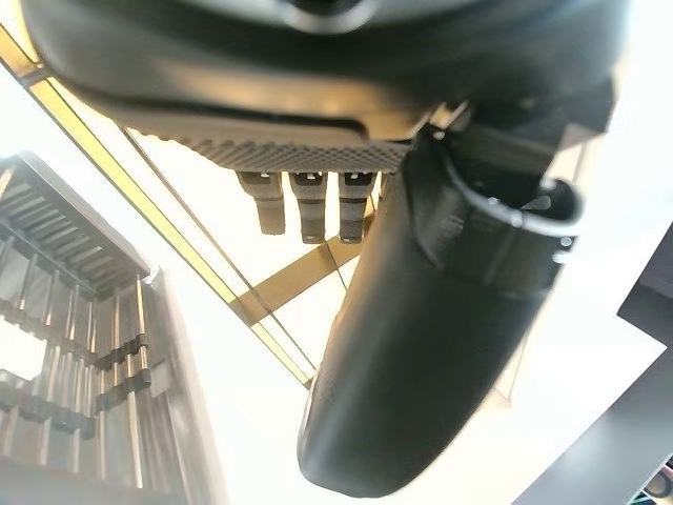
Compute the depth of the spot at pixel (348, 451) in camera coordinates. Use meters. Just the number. 0.081
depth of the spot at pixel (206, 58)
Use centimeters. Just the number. 4.7
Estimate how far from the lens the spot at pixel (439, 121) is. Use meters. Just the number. 0.054
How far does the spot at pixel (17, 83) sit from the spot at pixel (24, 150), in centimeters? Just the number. 11.1
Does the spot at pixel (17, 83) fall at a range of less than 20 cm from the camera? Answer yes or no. No.
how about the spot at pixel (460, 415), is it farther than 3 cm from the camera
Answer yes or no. Yes.
